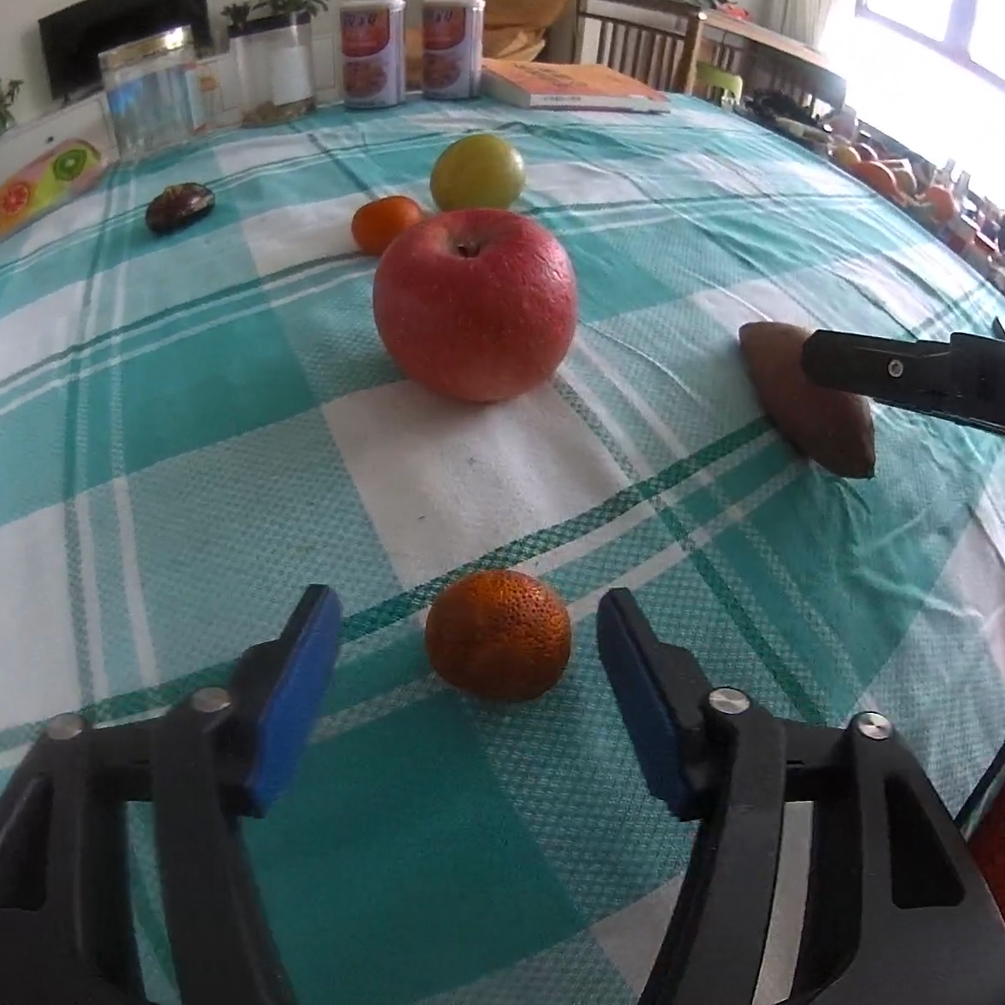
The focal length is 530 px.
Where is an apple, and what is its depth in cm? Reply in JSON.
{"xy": [474, 294], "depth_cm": 14.2}
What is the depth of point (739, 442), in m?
0.172
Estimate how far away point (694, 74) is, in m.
1.608
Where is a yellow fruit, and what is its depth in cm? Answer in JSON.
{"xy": [479, 170], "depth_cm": 24.0}
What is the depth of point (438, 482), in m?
0.159
